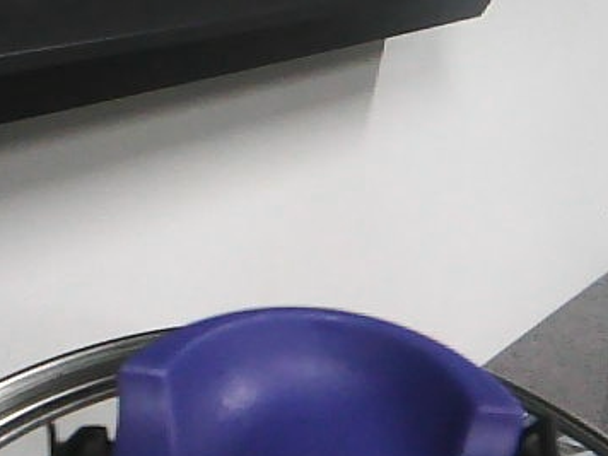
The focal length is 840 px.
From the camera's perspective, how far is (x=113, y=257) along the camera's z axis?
38.6 centimetres

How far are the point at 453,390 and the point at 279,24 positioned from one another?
251 mm

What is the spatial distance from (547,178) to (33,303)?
46.7 centimetres

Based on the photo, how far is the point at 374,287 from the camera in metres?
0.548

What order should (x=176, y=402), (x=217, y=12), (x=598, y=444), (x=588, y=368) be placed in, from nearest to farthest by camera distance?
(x=176, y=402), (x=598, y=444), (x=217, y=12), (x=588, y=368)

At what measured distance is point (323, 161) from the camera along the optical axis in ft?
1.581

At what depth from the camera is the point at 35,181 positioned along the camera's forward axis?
0.348 metres

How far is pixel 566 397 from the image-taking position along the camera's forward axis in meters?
0.648

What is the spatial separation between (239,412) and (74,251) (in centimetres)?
27.4

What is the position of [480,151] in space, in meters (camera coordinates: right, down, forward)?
(0.127, -0.055, 0.606)

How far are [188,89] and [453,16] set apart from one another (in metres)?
0.144

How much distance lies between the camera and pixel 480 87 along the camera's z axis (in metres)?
0.585

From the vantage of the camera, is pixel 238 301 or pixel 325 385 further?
pixel 238 301

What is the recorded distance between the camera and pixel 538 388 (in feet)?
2.167

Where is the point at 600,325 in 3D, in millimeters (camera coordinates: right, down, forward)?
(264, 87, 749)

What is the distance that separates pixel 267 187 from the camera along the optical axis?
0.452m

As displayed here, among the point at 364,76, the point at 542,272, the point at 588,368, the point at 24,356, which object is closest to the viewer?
the point at 24,356

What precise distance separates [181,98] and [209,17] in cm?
8.2

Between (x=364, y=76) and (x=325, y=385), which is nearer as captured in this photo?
(x=325, y=385)

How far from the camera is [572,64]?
2.222 ft

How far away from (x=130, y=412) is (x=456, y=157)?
1.651 feet

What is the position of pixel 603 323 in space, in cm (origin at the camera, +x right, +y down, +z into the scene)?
(26.8, 8.6, 75.2)

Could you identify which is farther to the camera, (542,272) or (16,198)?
(542,272)
